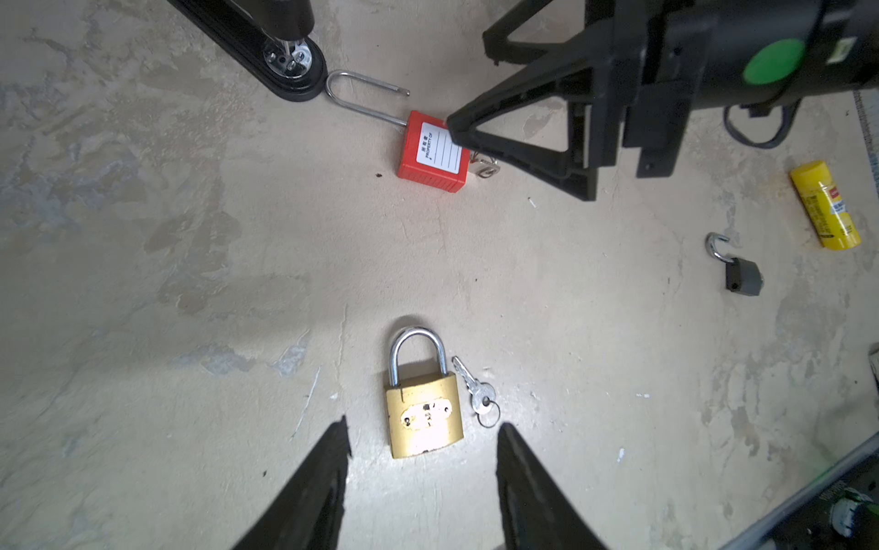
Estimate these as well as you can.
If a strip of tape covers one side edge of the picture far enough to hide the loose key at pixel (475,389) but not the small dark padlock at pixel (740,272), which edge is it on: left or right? left
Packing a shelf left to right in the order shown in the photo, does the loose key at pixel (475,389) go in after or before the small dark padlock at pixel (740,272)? before
